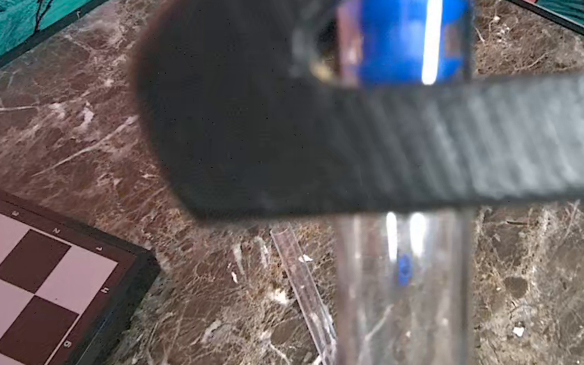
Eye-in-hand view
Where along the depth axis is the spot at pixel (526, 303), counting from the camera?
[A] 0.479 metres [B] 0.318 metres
B

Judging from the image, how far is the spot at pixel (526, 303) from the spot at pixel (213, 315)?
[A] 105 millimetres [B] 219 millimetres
B

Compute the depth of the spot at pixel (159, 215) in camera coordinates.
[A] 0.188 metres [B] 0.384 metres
B

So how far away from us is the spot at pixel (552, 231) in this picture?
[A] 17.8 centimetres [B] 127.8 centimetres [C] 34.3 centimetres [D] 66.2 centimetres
C

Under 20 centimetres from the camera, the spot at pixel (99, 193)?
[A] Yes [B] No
B

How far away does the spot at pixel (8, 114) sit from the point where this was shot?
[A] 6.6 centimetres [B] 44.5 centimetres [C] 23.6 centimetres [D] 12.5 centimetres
B

